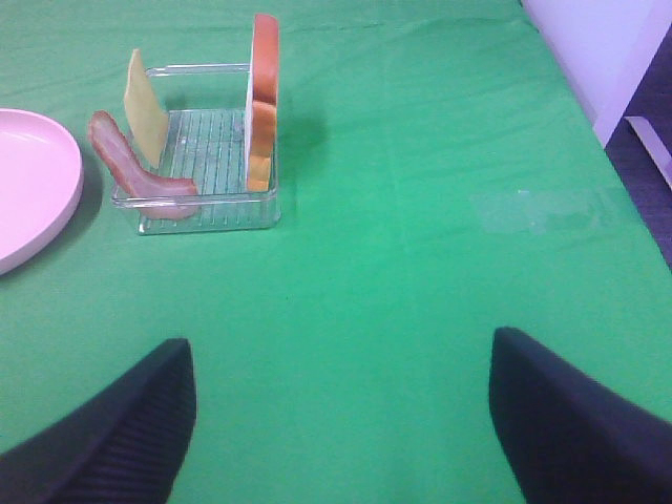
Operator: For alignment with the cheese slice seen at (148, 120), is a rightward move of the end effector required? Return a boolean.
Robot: False
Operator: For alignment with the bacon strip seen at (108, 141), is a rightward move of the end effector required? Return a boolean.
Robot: False
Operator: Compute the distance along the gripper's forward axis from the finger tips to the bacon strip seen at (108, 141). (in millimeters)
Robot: 329 millimeters.
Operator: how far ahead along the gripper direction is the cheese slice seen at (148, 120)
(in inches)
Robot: 16 inches.
